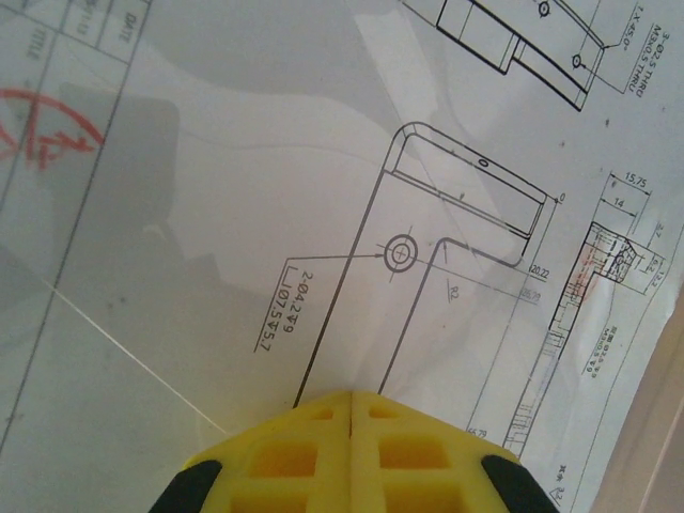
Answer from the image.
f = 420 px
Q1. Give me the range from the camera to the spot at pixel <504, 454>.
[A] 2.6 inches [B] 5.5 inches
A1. [A] 2.6 inches

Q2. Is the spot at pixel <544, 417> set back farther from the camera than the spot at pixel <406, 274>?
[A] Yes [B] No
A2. [A] Yes

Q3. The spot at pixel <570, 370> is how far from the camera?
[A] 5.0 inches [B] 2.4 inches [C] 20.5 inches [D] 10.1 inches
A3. [A] 5.0 inches

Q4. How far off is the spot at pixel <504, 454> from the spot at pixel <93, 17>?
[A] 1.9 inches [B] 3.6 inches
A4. [B] 3.6 inches

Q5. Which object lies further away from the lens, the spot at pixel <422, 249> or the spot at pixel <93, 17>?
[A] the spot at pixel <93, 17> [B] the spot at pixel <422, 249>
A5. [B] the spot at pixel <422, 249>

